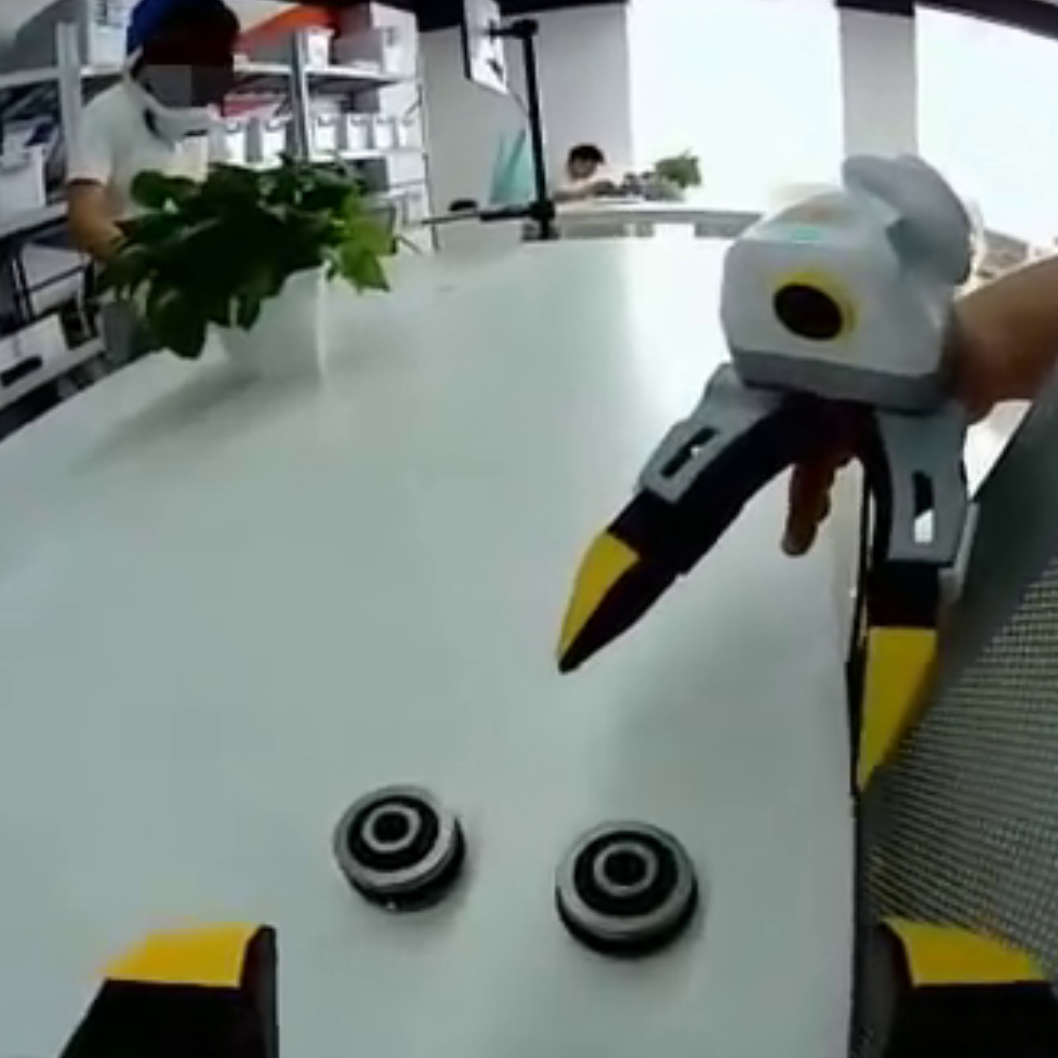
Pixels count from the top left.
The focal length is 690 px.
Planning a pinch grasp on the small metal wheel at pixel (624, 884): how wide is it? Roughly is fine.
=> 4 centimetres.
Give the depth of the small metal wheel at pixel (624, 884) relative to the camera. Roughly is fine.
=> 19 centimetres.
